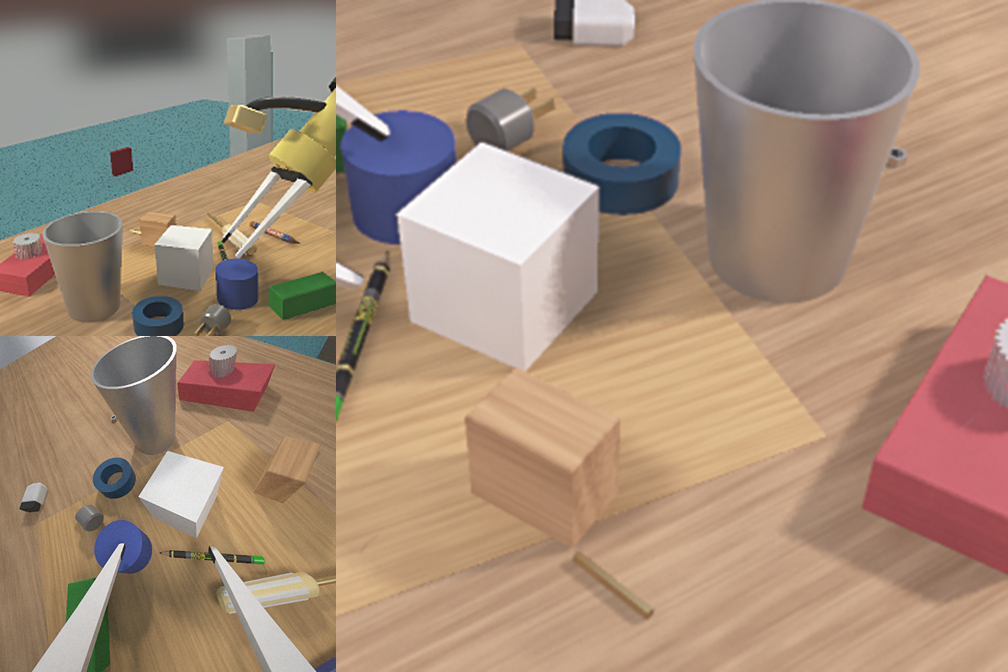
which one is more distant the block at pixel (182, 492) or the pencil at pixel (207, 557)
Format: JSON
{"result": "pencil"}
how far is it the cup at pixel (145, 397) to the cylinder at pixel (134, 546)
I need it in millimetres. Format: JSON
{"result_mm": 140}
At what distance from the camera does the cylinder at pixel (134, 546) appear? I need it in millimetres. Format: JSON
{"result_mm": 147}
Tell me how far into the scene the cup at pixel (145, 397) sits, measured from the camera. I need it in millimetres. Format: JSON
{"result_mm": 153}
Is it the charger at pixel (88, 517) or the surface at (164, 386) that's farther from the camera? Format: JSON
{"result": "charger at pixel (88, 517)"}
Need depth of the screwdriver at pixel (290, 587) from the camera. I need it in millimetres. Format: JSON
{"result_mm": 136}
